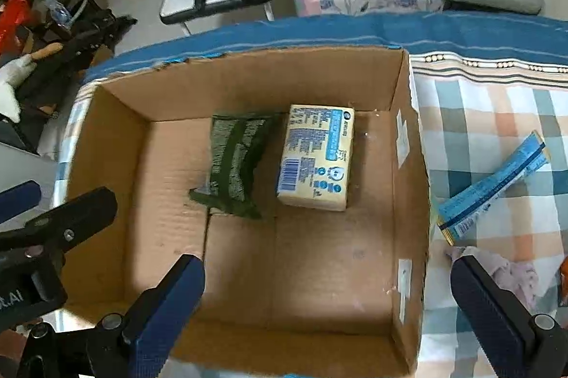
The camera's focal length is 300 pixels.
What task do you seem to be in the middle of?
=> Packing items into a box
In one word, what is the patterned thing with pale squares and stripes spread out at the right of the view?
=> Cloth
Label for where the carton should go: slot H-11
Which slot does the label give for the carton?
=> The label says the carton should go in slot H-11.
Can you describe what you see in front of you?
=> An open cardboard box sits on a checked cloth, with a dark green soft packet and a cream and blue carton inside it. A long blue packet lies on the cloth to the right of the box. Black gripper parts show at the left and right edges, and there is some clutter in the upper left background.
width of the yellow-and-blue tissue pack seen at (316, 156), in centimeters? Roughly is fine. Digits only.
=> 6
Before I go further, how long is the yellow-and-blue tissue pack seen at (316, 156), in centimeters? Roughly is fine. Digits only.
=> 9
